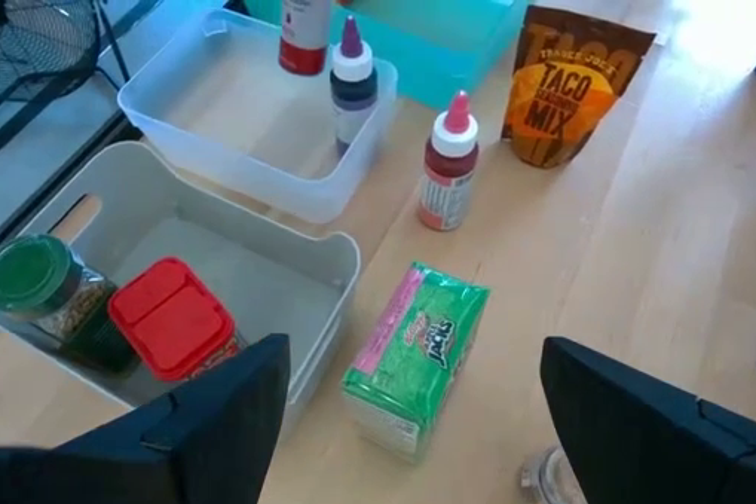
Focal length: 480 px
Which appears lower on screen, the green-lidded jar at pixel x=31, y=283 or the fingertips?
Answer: the fingertips
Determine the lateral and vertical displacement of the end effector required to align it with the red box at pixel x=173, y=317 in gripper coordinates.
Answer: 11.4 cm left / 5.3 cm down
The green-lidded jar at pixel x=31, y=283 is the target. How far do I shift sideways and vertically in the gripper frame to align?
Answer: 17.7 cm left / 3.0 cm down
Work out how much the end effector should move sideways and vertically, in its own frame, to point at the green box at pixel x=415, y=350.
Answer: 0.9 cm right / 4.4 cm down
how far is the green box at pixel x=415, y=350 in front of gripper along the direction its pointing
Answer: about 8.2 cm
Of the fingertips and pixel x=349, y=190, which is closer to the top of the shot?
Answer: pixel x=349, y=190
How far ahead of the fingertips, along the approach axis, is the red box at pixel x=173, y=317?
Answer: about 13.3 cm
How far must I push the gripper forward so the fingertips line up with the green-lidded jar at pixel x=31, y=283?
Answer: about 12.1 cm
